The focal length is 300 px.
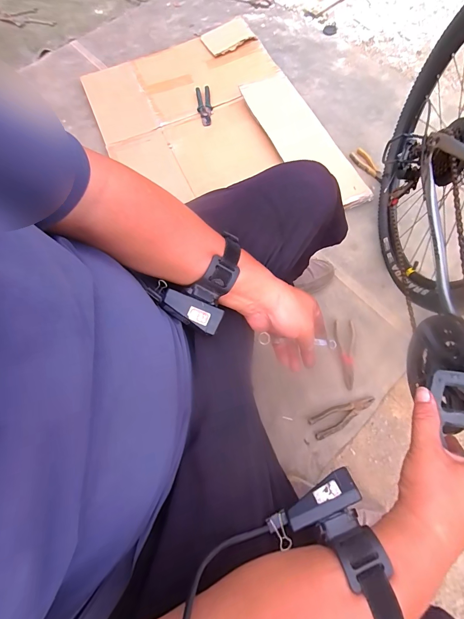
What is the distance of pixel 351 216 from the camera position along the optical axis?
860 millimetres

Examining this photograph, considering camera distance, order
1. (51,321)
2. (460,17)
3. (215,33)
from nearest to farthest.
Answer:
(51,321) → (460,17) → (215,33)

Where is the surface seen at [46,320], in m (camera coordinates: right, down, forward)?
(-0.105, 0.004, 0.186)

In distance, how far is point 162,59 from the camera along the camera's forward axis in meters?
1.050

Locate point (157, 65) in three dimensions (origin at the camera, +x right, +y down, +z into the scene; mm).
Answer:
(-284, -939, 1054)

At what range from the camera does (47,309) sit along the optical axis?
0.615 feet

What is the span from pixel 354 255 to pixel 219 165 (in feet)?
1.846

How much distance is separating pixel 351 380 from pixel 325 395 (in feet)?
0.236

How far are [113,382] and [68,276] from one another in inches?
3.28

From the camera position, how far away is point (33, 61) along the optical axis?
48.06 inches

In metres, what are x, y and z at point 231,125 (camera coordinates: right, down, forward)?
(-0.001, -0.641, 0.967)

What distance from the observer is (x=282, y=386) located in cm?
74.2

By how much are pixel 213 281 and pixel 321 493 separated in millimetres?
227

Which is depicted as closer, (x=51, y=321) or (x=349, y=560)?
(x=51, y=321)

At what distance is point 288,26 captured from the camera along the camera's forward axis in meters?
1.068

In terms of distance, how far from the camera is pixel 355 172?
88.9 cm

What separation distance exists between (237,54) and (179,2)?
0.508 meters

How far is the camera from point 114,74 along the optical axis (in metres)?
1.059

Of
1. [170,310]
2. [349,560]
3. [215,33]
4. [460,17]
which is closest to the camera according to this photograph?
[349,560]

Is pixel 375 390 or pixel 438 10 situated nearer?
pixel 375 390

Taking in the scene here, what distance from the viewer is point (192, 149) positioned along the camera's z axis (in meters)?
0.991

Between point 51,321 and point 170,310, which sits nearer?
point 51,321

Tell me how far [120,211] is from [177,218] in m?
0.055
